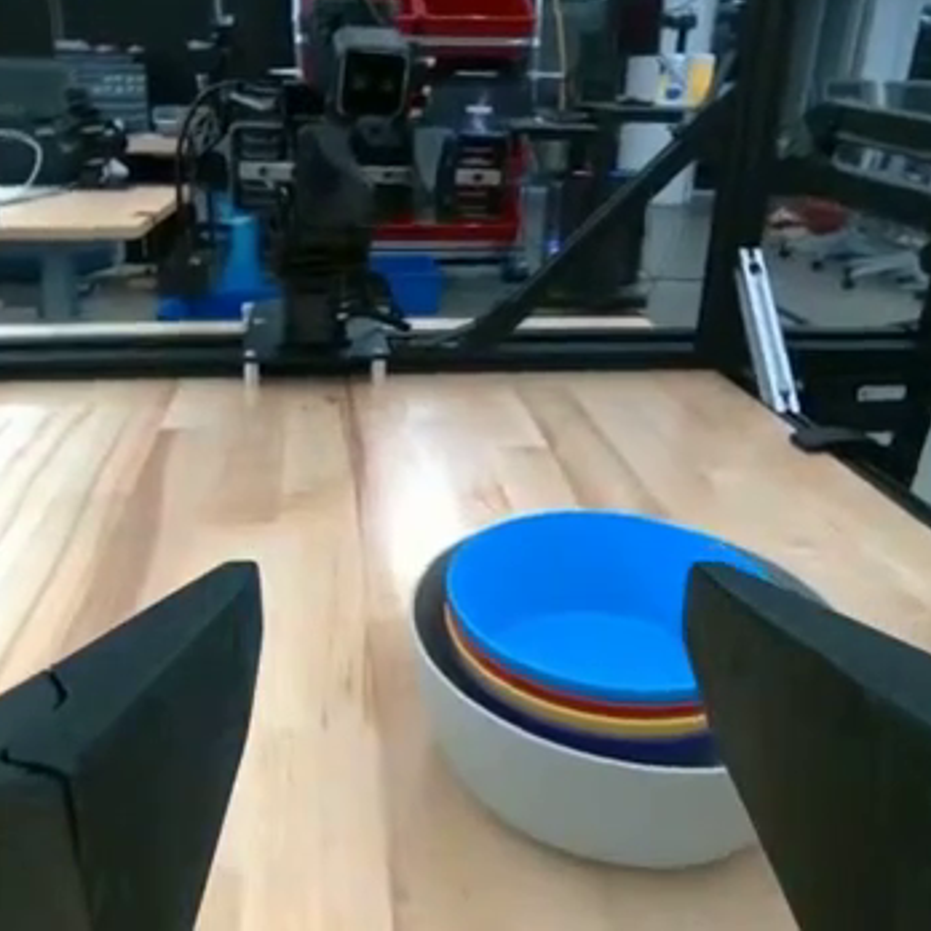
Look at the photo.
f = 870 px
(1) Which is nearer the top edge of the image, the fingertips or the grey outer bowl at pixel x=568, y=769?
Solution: the fingertips
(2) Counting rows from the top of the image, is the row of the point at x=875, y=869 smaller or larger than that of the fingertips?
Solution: larger
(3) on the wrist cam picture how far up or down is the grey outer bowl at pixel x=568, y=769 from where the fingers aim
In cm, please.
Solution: down 11.8
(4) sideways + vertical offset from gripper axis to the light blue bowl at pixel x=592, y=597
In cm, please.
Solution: right 6.8, down 12.0
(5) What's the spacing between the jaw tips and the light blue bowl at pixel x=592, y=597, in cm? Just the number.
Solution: 25.7
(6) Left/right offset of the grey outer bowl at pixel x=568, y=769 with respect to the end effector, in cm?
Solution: right 3.9
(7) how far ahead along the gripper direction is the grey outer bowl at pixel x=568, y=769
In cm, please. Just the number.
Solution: 11.2
